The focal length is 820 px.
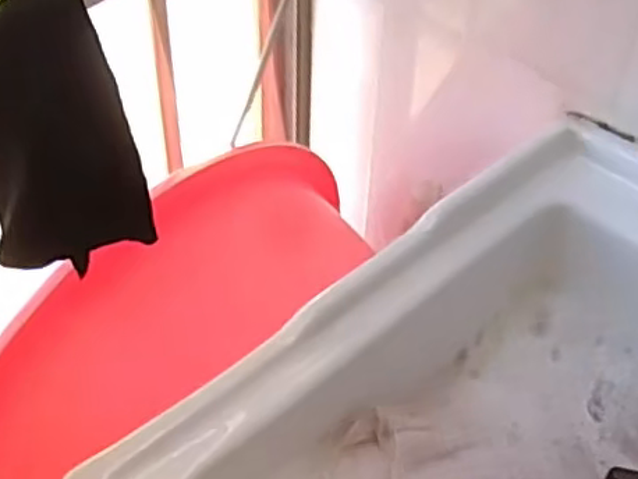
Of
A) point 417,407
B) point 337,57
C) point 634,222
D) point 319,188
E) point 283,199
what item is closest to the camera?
point 417,407

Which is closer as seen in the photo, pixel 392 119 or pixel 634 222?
pixel 634 222

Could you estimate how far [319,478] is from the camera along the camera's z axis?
1.787ft

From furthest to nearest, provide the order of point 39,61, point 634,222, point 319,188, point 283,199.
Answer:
point 319,188, point 283,199, point 634,222, point 39,61

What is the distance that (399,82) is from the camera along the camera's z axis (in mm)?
1018

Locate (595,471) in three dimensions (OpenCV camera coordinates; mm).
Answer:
(194, 163, 589)

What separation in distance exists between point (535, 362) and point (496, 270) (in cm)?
8.0

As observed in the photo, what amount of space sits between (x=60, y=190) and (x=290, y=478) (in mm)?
238

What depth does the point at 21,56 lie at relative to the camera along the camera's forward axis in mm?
433

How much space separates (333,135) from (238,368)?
1.753ft

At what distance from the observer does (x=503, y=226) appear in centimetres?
62.5

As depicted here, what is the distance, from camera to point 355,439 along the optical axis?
1.874 ft

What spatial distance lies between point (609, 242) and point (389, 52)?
40.9cm

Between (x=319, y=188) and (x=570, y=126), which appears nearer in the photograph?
(x=570, y=126)

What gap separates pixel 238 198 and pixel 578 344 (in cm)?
31.6

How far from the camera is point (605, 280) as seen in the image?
673 millimetres

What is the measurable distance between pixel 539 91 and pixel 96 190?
0.435 m

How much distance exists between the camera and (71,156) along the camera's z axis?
461 millimetres

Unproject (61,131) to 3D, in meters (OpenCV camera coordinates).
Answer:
(-0.144, -0.060, 0.454)

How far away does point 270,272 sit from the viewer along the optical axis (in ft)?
2.471

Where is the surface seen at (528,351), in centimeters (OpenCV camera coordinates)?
(16.4, 8.8, 65.2)

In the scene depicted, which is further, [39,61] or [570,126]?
[570,126]

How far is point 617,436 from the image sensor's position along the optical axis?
2.019 ft
